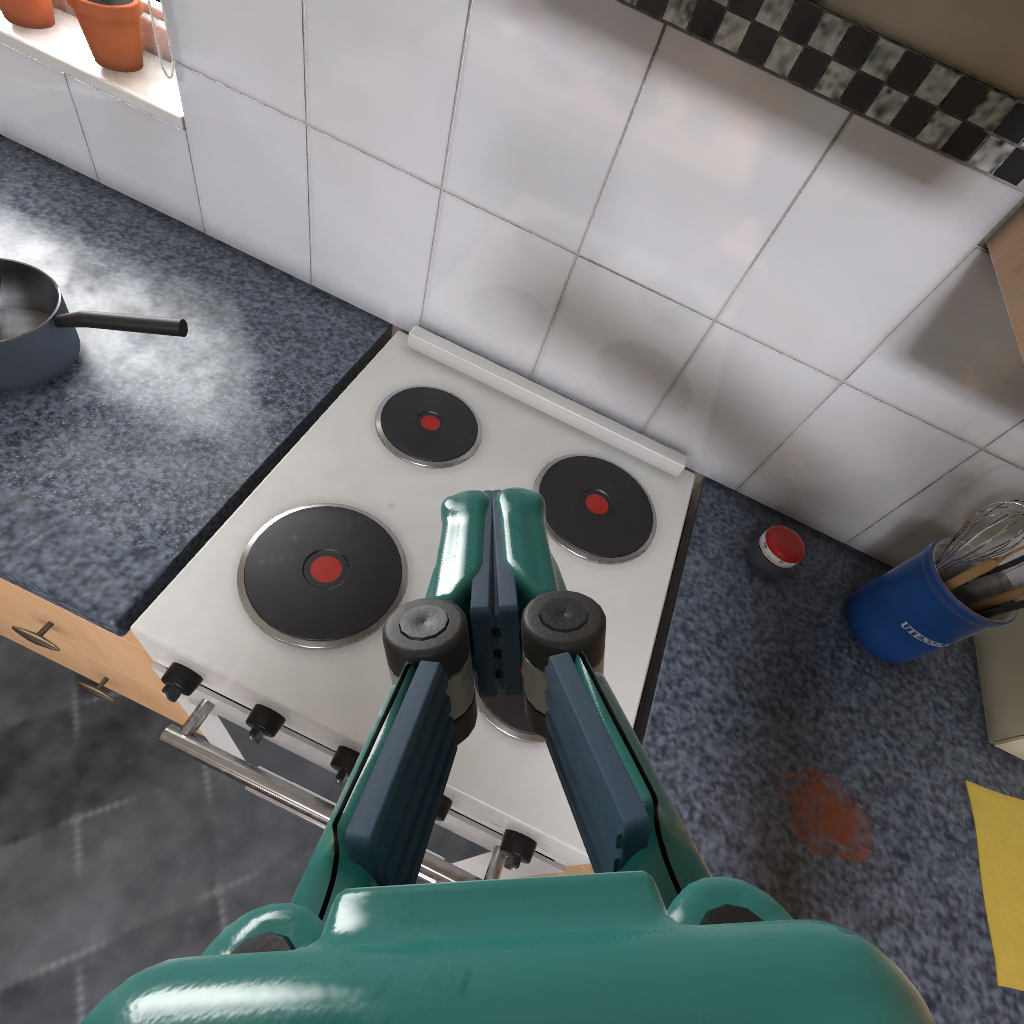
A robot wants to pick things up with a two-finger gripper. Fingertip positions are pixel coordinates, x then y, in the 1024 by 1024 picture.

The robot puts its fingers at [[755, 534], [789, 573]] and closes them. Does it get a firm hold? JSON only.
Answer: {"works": true}

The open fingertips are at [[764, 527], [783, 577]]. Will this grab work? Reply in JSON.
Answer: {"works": true}

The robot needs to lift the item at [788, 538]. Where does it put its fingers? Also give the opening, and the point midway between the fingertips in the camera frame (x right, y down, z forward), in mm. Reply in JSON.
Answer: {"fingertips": [[755, 531], [795, 573]], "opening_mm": 81, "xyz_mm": [391, 59, 855]}

